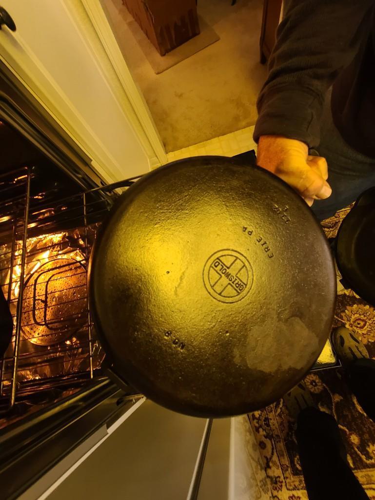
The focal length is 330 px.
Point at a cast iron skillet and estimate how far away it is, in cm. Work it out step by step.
Pixel: (211, 286)
Edge pixels: (195, 158), (229, 414)
Size in the image = sqrt((229 - 195)**2 + (414 - 158)**2) = 258 px
Physical size ~ 26.3 cm
Depth = focal length * physical size / size in the image = 330 * 26.3 / 258 = 33.6 cm
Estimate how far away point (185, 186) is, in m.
0.351
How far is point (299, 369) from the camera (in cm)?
33.1
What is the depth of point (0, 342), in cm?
42.1
